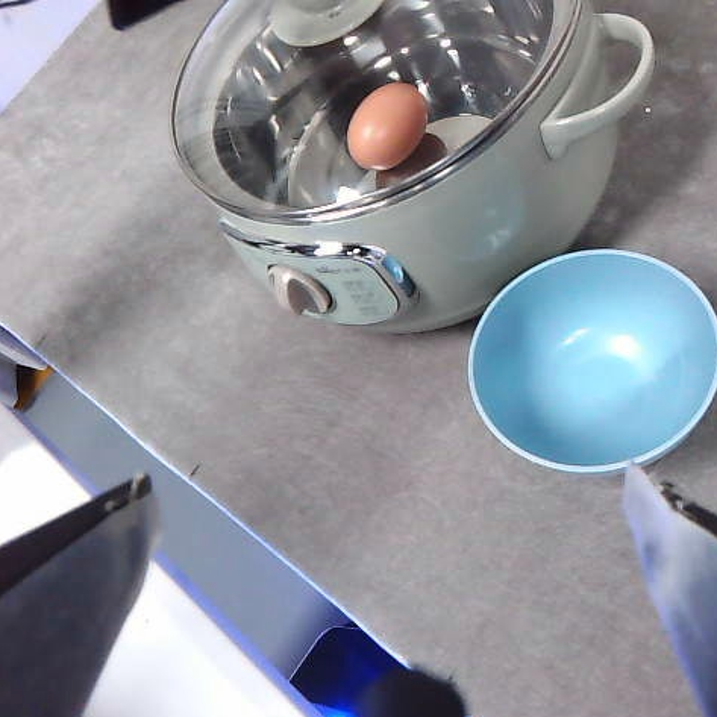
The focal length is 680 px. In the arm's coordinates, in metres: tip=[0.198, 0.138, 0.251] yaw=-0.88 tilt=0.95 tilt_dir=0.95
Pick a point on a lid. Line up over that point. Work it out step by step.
Lid: pixel (267, 120)
Going straight down, the gripper lands at: (559, 662)
Error right in the picture ≈ -0.144 m
Error up in the picture ≈ 0.324 m
Picture right, in the arm's axes = (cos(yaw), sin(yaw)) = (cos(-0.88), sin(-0.88)) = (0.637, -0.771)
Picture up, in the arm's axes = (-sin(yaw), cos(yaw)) = (0.771, 0.637)
Move = error right × picture right + error up × picture up = -0.144 × (0.637, -0.771) + 0.324 × (0.771, 0.637) = (0.158, 0.317) m
New position = tip + move = (0.198, 0.138) + (0.158, 0.317) = (0.356, 0.455) m
Distance to move = √(0.158² + 0.317²) = 0.354 m
Lined up to begin with (within 0.02 m)? 0.354 ≥ 0.02, so no
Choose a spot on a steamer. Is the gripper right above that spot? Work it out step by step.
Steamer: pixel (431, 243)
Going straight down, the gripper lands at: (559, 662)
Error right in the picture ≈ -0.030 m
Error up in the picture ≈ 0.183 m
Picture right, in the arm's axes = (cos(yaw), sin(yaw)) = (cos(-0.88), sin(-0.88)) = (0.637, -0.771)
Picture up, in the arm's axes = (-sin(yaw), cos(yaw)) = (0.771, 0.637)
Move = error right × picture right + error up × picture up = -0.030 × (0.637, -0.771) + 0.183 × (0.771, 0.637) = (0.122, 0.140) m
New position = tip + move = (0.198, 0.138) + (0.122, 0.140) = (0.320, 0.278) m
Distance to move = √(0.122² + 0.140²) = 0.186 m
Lined up (within 0.02 m)? 0.186 ≥ 0.02, so no
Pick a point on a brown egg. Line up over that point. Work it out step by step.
Brown egg: pixel (387, 123)
Going straight down, the gripper lands at: (559, 662)
Error right in the picture ≈ -0.060 m
Error up in the picture ≈ 0.295 m
Picture right, in the arm's axes = (cos(yaw), sin(yaw)) = (cos(-0.88), sin(-0.88)) = (0.637, -0.771)
Picture up, in the arm's axes = (-sin(yaw), cos(yaw)) = (0.771, 0.637)
Move = error right × picture right + error up × picture up = -0.060 × (0.637, -0.771) + 0.295 × (0.771, 0.637) = (0.189, 0.234) m
New position = tip + move = (0.198, 0.138) + (0.189, 0.234) = (0.387, 0.372) m
Distance to move = √(0.189² + 0.234²) = 0.301 m
Lined up to begin with (within 0.02 m)? 0.301 ≥ 0.02, so no
